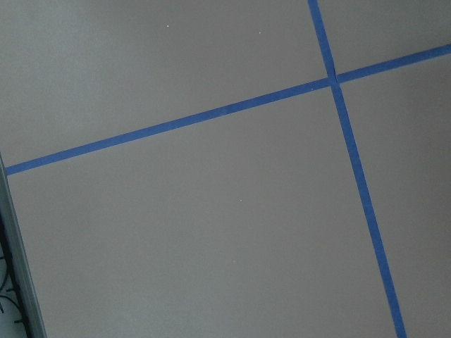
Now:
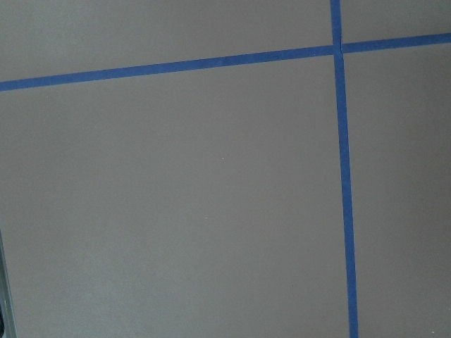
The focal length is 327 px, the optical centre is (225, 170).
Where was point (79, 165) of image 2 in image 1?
[105, 228]
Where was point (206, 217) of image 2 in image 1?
[233, 261]
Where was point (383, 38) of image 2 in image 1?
[375, 62]
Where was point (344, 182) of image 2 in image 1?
[365, 206]
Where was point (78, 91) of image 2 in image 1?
[97, 159]
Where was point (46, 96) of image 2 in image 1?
[68, 168]
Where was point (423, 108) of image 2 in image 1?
[429, 121]
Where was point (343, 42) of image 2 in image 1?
[337, 73]
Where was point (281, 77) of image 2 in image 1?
[284, 115]
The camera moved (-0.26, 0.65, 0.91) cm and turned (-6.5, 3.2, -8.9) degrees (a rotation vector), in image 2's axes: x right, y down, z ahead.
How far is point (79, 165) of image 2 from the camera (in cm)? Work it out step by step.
Same point in image 1: (105, 228)
Lens distortion: small
With the camera's turn undone = (105, 228) rotated by (6.5, -3.2, 8.9) degrees = (80, 171)
Parallax in y = 171 − 165 = 6 px, too small to triangulate
Depth by eye ≈ 36.9 cm
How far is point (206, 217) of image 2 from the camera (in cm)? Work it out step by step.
Same point in image 1: (233, 261)
Lens distortion: small
With the camera's turn undone = (233, 261) rotated by (6.5, -3.2, 8.9) degrees = (204, 221)
Parallax in y = 221 − 217 = 4 px, too small to triangulate
Depth by eye ≈ 36.8 cm
